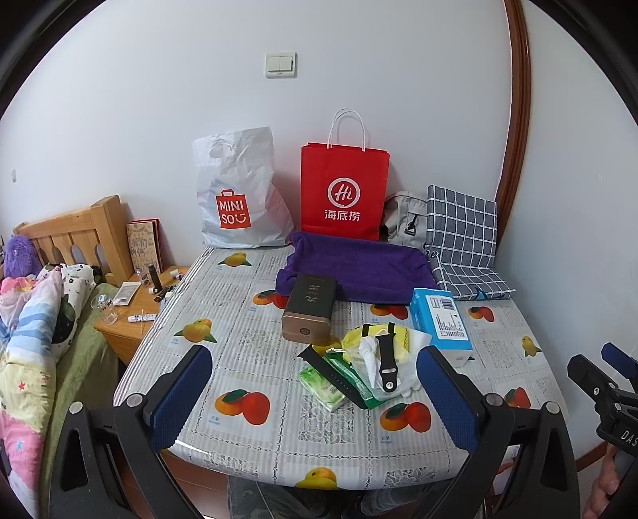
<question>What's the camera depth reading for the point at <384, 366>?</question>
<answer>about 33.8 cm</answer>
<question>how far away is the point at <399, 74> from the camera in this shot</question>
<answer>about 50.3 cm</answer>
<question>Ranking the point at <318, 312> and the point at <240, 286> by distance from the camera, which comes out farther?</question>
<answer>the point at <240, 286></answer>
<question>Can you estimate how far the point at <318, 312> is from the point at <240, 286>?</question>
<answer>about 22.4 cm</answer>
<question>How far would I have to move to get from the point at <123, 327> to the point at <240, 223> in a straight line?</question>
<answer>about 52.2 cm</answer>
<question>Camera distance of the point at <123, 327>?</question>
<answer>about 60.0 cm</answer>
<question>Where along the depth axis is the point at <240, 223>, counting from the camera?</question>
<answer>about 58.3 cm</answer>
